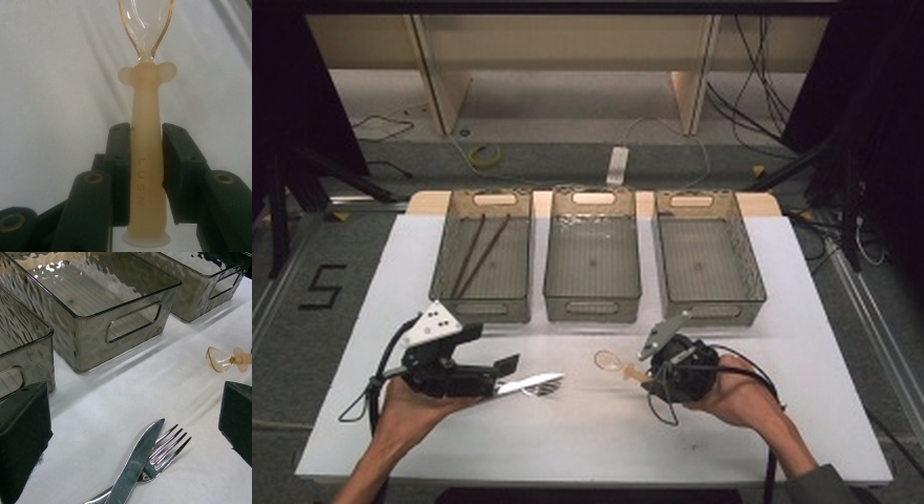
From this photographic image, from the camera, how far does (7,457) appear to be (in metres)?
0.06

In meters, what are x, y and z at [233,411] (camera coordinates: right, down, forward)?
(0.041, 0.013, 0.089)

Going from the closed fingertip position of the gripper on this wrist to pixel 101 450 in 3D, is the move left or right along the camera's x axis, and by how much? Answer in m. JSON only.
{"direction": "left", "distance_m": 0.028}

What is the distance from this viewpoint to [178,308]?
35.6cm

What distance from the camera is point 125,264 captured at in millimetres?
332

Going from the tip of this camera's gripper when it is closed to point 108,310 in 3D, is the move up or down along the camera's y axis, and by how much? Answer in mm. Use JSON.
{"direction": "up", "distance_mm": 72}

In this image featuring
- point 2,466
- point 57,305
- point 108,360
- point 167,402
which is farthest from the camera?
point 108,360

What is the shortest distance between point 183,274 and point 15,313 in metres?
0.23

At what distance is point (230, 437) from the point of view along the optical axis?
0.301ft

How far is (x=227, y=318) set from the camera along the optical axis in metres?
0.39

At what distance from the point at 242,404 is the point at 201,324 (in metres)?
0.30

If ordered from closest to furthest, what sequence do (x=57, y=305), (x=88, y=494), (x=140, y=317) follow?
(x=88, y=494) → (x=57, y=305) → (x=140, y=317)

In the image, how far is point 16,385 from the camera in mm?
228

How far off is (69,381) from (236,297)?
0.37 metres

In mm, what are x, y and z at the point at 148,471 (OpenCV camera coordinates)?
(19, 81, 196)

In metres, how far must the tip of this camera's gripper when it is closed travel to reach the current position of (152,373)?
0.17

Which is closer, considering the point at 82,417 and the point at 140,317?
the point at 82,417

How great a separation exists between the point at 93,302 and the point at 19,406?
306 mm

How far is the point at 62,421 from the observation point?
0.21 meters

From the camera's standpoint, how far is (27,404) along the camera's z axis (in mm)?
76

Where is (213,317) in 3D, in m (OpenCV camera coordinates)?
(0.145, -0.100, 0.383)

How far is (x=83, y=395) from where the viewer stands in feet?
0.78

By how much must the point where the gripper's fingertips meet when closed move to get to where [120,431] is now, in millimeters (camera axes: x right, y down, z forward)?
(-11, 44, 104)

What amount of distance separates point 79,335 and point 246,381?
216 millimetres

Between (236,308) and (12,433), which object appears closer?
(12,433)

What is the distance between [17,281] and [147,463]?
9.92 inches

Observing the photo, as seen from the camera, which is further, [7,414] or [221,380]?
[221,380]
